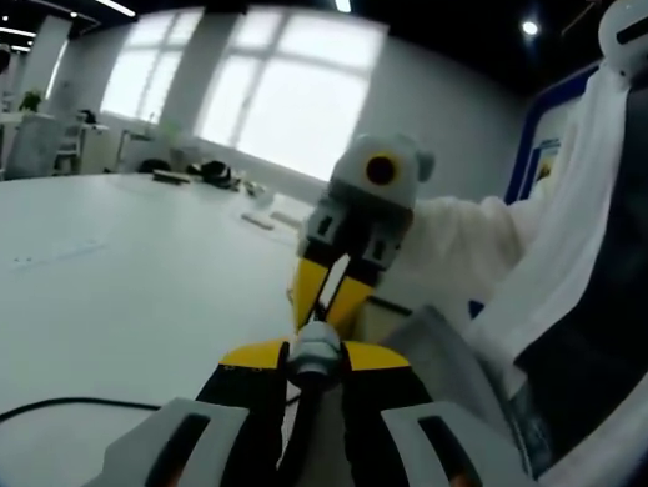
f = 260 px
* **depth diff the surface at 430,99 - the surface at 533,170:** 0.43 meters
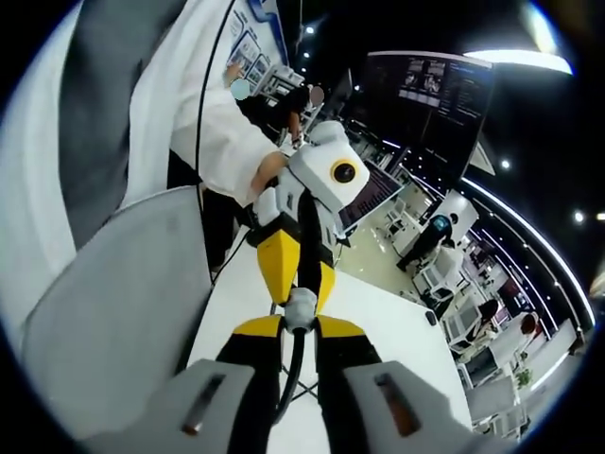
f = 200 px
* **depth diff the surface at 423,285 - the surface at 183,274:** 2.35 meters
